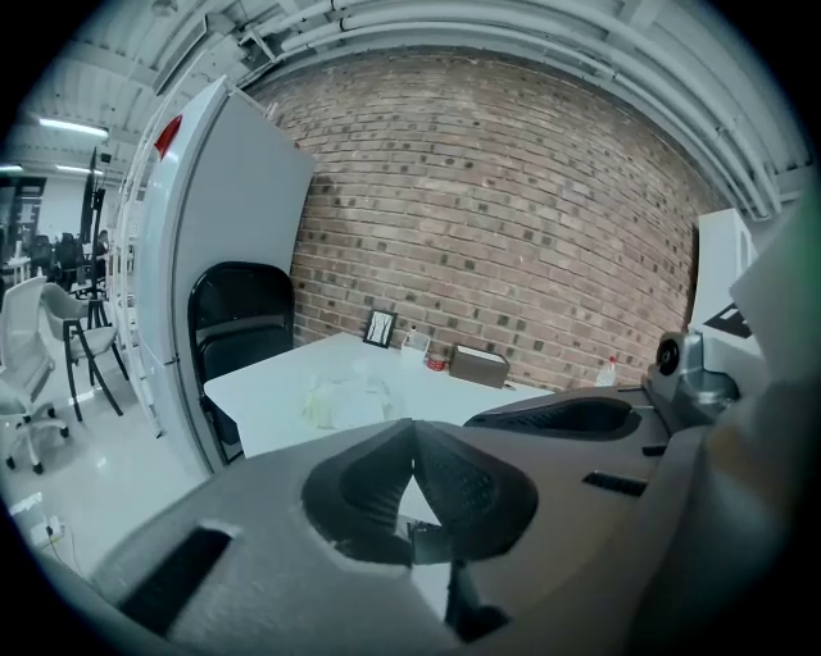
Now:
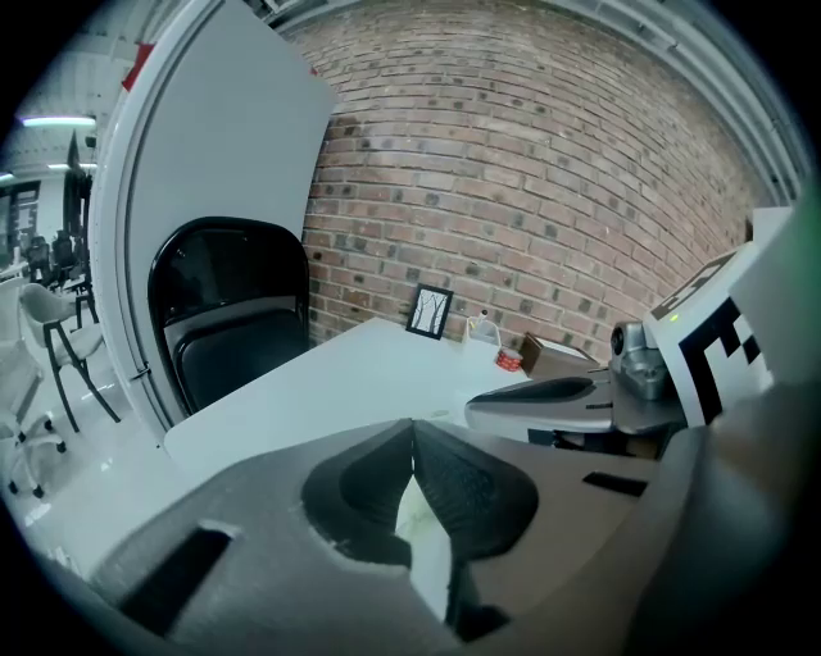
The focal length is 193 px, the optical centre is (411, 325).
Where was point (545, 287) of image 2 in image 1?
[467, 308]
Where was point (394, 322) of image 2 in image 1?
[355, 335]
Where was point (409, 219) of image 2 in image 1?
[366, 261]
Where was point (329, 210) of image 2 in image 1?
[310, 251]
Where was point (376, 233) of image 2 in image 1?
[343, 270]
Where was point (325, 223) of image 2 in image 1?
[307, 261]
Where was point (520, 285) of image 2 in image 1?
[446, 307]
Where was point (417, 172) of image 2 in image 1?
[372, 225]
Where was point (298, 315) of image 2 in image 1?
[285, 330]
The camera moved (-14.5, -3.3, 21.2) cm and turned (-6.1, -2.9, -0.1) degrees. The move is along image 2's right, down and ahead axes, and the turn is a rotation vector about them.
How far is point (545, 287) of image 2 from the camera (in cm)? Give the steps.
In image 1: (467, 308)
Lens distortion: too large to triangulate
Estimated depth ≈ 50.7 cm
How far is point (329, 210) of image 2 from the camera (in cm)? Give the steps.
In image 1: (310, 251)
Lens distortion: too large to triangulate
Estimated depth ≈ 59.0 cm
